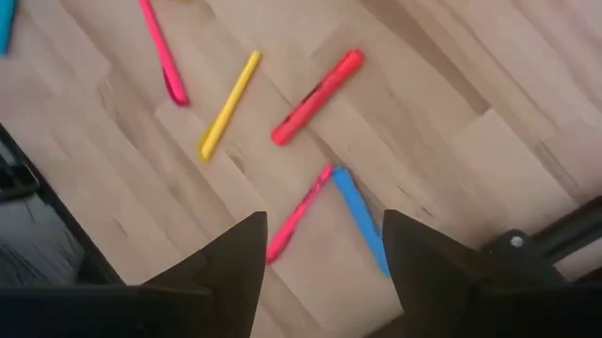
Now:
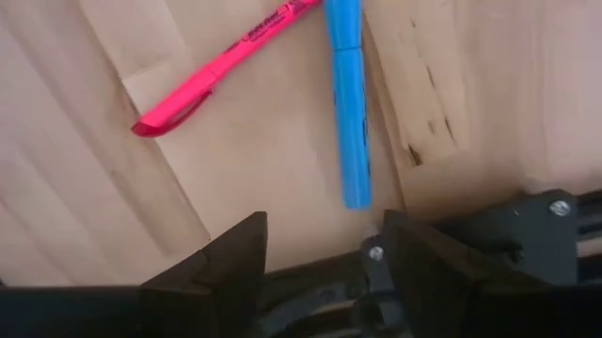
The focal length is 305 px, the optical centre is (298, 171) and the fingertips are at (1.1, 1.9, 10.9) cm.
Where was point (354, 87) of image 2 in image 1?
[359, 210]
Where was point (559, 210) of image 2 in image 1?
[516, 242]
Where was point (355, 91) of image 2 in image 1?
[361, 211]
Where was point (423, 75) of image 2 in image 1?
[397, 190]
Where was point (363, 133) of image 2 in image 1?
[375, 230]
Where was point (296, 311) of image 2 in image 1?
out of view
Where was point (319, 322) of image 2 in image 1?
out of view
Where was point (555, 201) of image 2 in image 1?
[512, 237]
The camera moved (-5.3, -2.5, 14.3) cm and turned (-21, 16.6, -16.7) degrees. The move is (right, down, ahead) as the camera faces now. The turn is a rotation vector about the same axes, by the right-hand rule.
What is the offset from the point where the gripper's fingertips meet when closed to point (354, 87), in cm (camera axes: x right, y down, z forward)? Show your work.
Same point in image 1: (359, 210)
Lens distortion: small
Without the rotation = (359, 210) rotated by (21, -16.6, 16.7) degrees = (273, 101)
Parallax in x = 273 - 354 = -81 px
Pixels from centre = 273 - 298 = -25 px
Depth = (focal length * move right - pixels from centre * move ahead) / parallax = (305 * (-5.3) - (-25) * 14.3) / (-81) = (-1616.5 - (-357.5)) / (-81) = -1259 / (-81) = 15.5 cm
Right of the camera = (x - centre x) * depth / focal length = (354 - 298) * 15.5 / 305 = 2.8 cm
Down from the camera = (y - centre y) * depth / focal length = (87 - 171) * 15.5 / 305 = -4.3 cm
From the fingertips = (right, down, depth) - fingertips = (2.8, -4.3, 15.5) - (1.1, 1.9, 10.9) = (1.7, -6.2, 4.6) cm
Would the fingertips close on that exact spot? no
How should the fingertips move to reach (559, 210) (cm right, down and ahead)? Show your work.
Same point in image 1: (516, 242)
Lens distortion: small
Without the rotation = (516, 242) rotated by (21, -16.6, 16.7) degrees = (389, 166)
Parallax in x = 389 - 559 = -170 px
Pixels from centre = 389 - 298 = 91 px
Depth = (focal length * move right - pixels from centre * move ahead) / parallax = (305 * (-5.3) - 91 * 14.3) / (-170) = (-1616.5 - 1301.3) / (-170) = -2917.8 / (-170) = 17.2 cm
Right of the camera ≈ 14.9 cm
Down from the camera ≈ 2.3 cm
From the fingertips = (right, down, depth) - fingertips = (14.9, 2.3, 17.2) - (1.1, 1.9, 10.9) = (13.8, 0.4, 6.3) cm
Would the fingertips close on that exact spot? no
